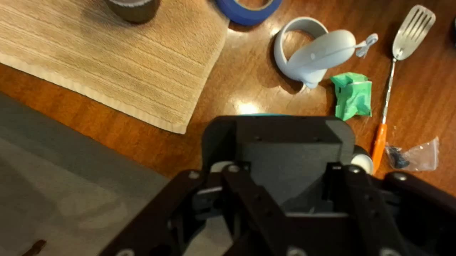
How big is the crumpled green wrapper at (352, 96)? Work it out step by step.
Actual size ≈ 6.8 cm
Edge pixels: (349, 72), (355, 115)
Size in pixels = sqrt((355 - 349)^2 + (115 - 72)^2) = 43 px
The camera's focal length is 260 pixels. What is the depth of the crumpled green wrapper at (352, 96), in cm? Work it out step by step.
Distance from the camera = focal length * actual size / size in pixels = 260 * 6.8 / 43 = 41.1 cm
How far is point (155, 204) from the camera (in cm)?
9.8
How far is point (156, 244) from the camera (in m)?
0.081
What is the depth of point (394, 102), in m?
0.466
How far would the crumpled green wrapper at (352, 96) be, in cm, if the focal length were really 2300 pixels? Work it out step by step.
Distance from the camera = focal length * actual size / size in pixels = 2300 * 6.8 / 43 = 363.7 cm
